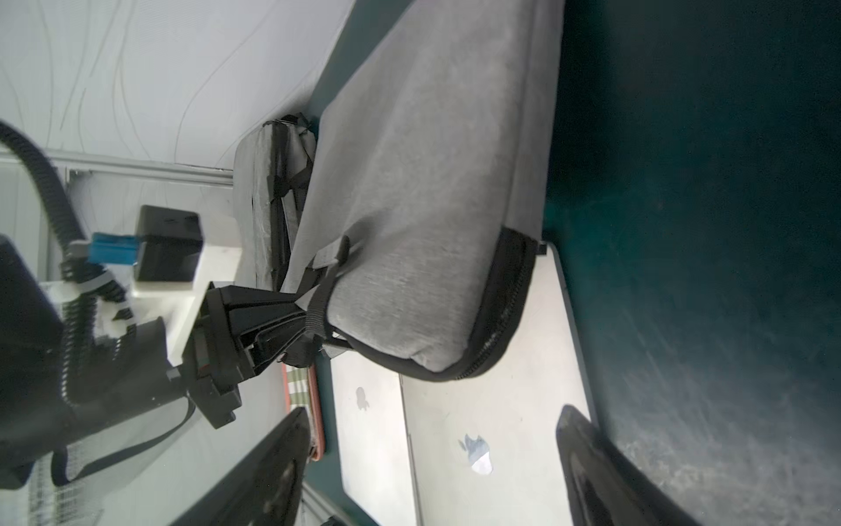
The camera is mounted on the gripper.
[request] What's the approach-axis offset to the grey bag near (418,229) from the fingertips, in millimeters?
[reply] 90
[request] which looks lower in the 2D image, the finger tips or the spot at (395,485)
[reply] The spot at (395,485)
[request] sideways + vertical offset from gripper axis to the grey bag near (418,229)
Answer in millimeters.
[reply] left: 5; up: 28
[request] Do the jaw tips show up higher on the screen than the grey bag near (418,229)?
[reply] No
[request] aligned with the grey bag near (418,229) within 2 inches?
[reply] Yes
